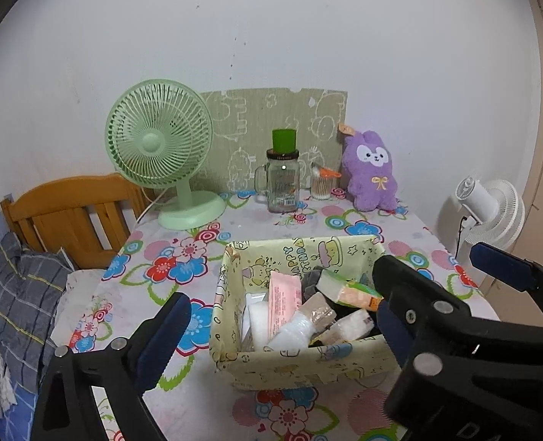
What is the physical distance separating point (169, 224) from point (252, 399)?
423mm

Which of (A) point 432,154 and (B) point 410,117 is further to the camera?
(A) point 432,154

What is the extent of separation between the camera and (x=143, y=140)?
1.157 feet

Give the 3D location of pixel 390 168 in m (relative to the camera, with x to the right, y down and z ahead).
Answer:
(0.309, -0.138, 0.547)

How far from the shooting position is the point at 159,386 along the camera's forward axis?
0.209 metres

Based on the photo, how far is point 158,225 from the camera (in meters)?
0.528

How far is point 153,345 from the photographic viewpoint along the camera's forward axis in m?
0.073

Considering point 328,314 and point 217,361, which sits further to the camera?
point 328,314

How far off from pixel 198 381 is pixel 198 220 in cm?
36.1

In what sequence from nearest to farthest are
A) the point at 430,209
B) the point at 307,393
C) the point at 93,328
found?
the point at 307,393, the point at 93,328, the point at 430,209

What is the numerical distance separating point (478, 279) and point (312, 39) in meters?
1.519

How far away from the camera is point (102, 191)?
599 mm

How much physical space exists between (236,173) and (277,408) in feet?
1.887

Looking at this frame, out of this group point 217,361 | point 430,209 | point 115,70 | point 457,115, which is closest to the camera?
point 217,361

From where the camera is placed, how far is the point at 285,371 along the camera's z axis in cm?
17.3

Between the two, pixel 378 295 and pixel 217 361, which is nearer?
pixel 217 361

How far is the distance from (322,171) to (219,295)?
1.424 ft

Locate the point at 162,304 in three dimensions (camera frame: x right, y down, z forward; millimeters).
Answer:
(-174, 130, 324)

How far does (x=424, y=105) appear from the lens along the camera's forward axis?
0.549 metres

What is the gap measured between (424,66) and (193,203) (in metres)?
0.785

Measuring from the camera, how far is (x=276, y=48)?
1.570 feet

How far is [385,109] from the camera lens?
564 mm

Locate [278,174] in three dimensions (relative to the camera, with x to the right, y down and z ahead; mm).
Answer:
(14, -100, 503)
